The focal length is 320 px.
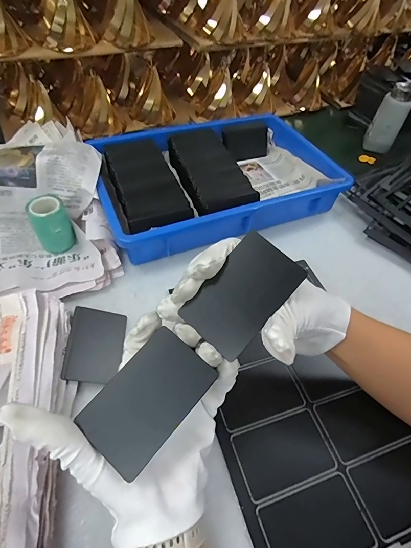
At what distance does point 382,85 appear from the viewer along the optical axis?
0.660 metres

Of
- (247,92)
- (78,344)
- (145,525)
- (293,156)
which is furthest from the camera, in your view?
(247,92)

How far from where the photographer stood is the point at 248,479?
0.289 meters

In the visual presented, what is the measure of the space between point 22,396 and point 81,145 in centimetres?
34.6

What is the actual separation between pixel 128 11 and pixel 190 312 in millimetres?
546

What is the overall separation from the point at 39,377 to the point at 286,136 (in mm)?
546

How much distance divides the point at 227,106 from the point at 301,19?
0.250 m

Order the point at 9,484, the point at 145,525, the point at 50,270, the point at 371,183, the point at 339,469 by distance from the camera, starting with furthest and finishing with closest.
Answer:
the point at 371,183, the point at 50,270, the point at 339,469, the point at 9,484, the point at 145,525

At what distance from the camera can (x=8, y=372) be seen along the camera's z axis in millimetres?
284

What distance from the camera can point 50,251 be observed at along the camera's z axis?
1.400 feet

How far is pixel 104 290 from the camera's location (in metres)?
0.403

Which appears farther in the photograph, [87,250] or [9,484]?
[87,250]

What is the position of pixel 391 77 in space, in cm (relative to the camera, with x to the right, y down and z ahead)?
(37.6, -39.8, 64.8)

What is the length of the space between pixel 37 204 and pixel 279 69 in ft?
2.241

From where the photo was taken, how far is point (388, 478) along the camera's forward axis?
11.73 inches

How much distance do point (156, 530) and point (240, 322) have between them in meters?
0.143

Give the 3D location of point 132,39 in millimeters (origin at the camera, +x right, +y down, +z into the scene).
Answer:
(-124, -396, 541)

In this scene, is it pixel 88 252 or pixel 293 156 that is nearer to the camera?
pixel 88 252

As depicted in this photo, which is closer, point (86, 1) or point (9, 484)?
point (9, 484)

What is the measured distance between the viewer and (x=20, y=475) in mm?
242

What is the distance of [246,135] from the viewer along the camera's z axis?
596mm

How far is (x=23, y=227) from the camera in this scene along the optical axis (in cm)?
43.2

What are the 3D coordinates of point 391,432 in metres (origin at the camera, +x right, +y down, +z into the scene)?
(0.188, 0.161, 0.324)
